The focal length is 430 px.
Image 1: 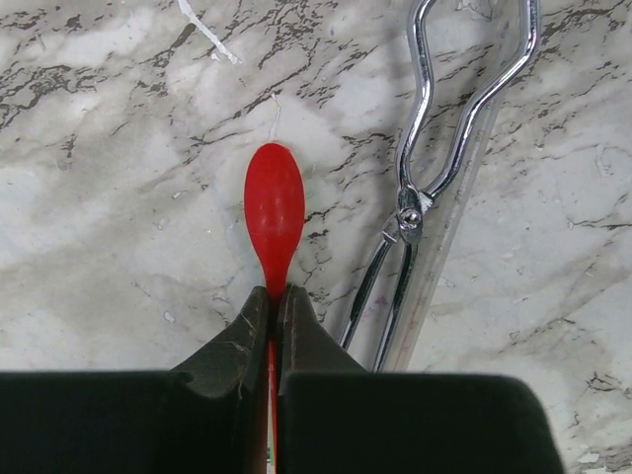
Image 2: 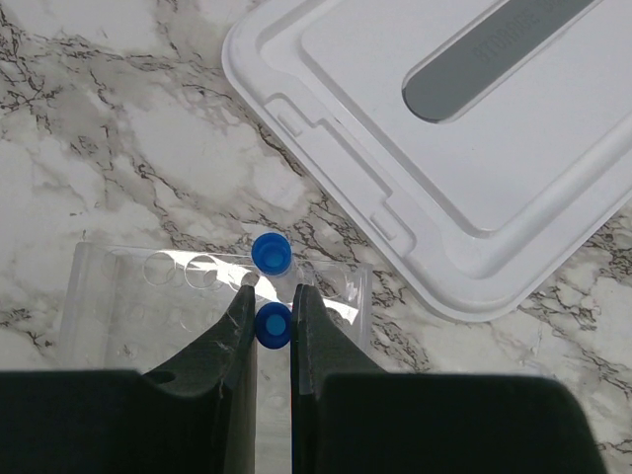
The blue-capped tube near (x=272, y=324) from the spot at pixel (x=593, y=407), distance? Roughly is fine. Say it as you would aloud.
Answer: Eighteen centimetres
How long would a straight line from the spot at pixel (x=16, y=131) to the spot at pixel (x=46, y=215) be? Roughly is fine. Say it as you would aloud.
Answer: Five centimetres
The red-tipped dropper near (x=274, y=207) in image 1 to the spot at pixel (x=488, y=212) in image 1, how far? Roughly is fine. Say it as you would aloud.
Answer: Seven centimetres
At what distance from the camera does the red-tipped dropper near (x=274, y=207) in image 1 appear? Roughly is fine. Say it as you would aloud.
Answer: Thirteen centimetres
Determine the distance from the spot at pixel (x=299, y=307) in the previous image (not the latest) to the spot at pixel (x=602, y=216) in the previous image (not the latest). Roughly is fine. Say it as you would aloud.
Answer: Eleven centimetres
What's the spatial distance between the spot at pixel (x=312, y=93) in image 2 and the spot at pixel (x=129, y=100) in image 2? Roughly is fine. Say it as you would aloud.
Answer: Eleven centimetres
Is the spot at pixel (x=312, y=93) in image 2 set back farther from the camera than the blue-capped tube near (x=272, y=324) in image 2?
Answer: Yes
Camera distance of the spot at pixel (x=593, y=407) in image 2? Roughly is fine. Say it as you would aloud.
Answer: Twenty-one centimetres
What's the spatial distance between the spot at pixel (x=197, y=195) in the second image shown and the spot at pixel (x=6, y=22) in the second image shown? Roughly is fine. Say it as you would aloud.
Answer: Sixteen centimetres
